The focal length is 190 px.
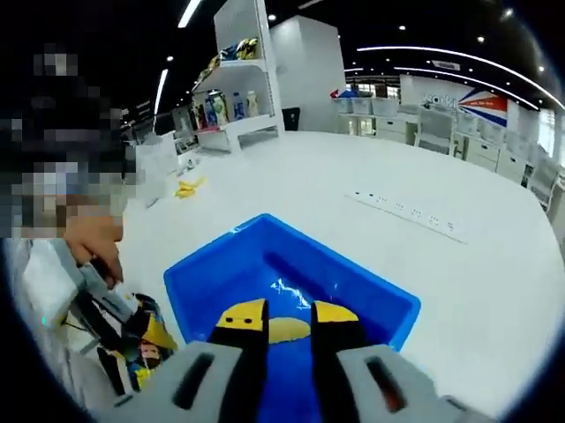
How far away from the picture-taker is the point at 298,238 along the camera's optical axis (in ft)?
0.691

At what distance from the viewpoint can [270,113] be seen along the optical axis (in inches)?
41.13

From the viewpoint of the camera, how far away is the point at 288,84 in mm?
2350

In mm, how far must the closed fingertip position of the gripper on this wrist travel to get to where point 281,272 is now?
134

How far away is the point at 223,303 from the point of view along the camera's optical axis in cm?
22.1

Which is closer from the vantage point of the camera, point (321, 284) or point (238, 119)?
point (321, 284)

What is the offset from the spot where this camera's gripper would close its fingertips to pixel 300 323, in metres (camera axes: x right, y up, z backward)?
(-0.002, -0.071, -0.056)

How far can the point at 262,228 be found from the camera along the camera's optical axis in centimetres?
25.8

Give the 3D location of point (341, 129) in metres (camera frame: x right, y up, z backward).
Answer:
(0.724, 1.230, -2.483)

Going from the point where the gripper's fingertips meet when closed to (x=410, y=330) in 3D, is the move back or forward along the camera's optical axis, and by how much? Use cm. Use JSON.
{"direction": "back", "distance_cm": 2.8}

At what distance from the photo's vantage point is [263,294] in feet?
0.749

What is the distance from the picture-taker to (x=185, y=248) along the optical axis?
33.3cm

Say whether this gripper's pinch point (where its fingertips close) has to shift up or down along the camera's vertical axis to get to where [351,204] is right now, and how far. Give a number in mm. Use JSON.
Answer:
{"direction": "up", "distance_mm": 73}

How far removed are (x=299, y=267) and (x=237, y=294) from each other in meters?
0.096

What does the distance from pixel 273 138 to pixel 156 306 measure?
1.113 m

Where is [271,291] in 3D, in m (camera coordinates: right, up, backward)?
(-0.027, -0.105, -0.232)

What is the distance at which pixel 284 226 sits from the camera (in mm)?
229

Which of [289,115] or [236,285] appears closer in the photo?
[236,285]

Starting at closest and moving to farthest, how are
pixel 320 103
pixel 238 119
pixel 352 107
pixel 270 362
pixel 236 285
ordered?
pixel 270 362 < pixel 236 285 < pixel 238 119 < pixel 352 107 < pixel 320 103

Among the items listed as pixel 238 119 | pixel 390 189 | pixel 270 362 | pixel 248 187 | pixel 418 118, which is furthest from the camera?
pixel 418 118

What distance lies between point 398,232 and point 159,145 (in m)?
1.122

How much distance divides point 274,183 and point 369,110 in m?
2.207

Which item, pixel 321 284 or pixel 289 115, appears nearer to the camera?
pixel 321 284

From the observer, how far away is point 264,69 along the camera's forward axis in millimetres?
857

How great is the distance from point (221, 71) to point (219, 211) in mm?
920

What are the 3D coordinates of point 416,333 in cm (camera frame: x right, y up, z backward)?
(14.2, -13.9, -14.3)

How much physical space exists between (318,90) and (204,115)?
6.476ft
